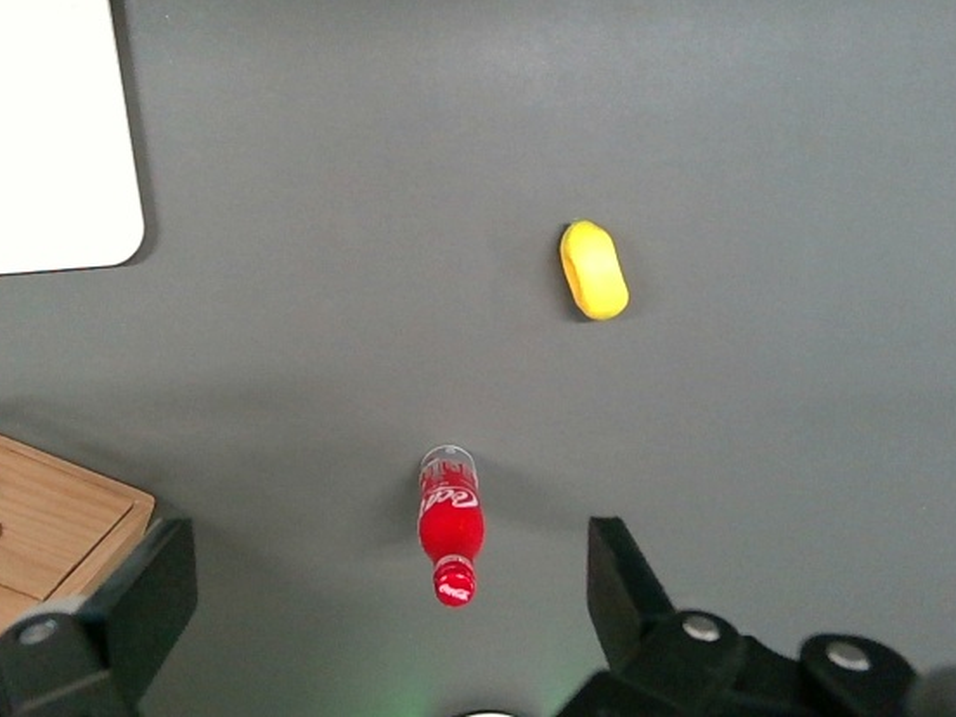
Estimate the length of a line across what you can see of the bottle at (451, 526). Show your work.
Physical span ≈ 5.0 cm
Endpoints: (419, 526), (484, 526)
Apparent span = 484 - 419 = 65 px
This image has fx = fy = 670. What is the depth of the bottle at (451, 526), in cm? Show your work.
Depth = focal length × physical span / apparent span = 670 × 5.0 / 65 = 51.5 cm
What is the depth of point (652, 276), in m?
0.595
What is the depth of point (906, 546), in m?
0.652
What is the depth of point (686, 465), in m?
0.631
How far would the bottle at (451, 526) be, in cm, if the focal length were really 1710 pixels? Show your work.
Depth = focal length × physical span / apparent span = 1710 × 5.0 / 65 = 131.5 cm
